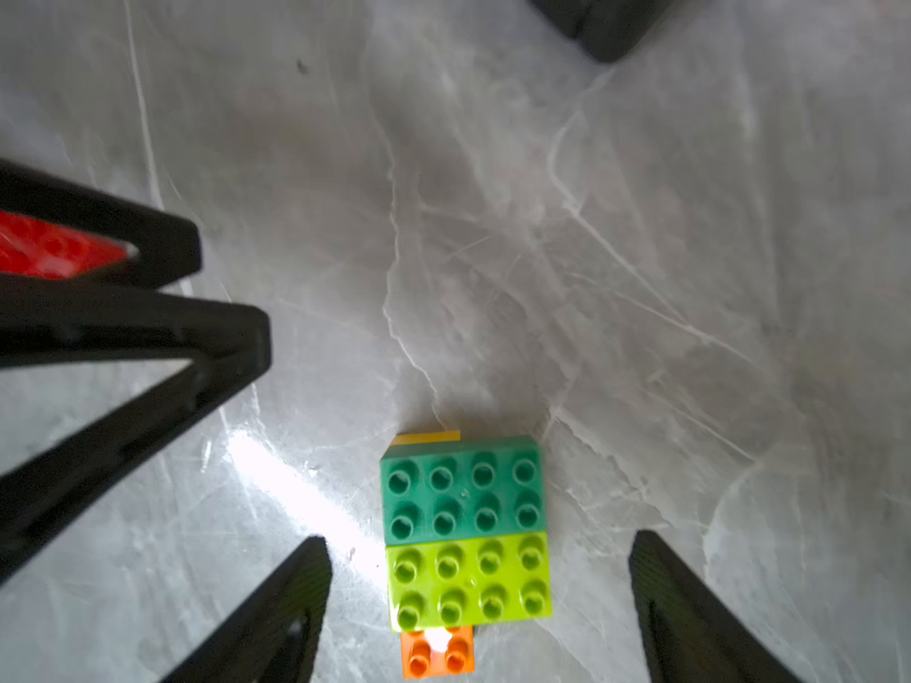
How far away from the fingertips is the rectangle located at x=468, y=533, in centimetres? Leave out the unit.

6

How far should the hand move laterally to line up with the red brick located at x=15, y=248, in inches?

8 left

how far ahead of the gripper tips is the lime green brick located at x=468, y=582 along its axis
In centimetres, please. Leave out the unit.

3

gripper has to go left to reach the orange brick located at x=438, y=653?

yes

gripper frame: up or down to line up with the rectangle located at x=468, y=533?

down

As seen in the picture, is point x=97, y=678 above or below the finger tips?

below

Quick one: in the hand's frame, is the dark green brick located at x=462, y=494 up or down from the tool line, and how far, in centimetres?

3 down

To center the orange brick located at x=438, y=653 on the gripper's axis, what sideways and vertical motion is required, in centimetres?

1 left, 10 down

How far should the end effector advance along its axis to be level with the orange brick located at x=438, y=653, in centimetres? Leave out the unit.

3

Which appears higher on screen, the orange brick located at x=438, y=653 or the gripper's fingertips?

the gripper's fingertips

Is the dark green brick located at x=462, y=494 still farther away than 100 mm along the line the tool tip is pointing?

no

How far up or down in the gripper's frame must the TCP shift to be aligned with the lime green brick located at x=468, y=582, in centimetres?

6 down

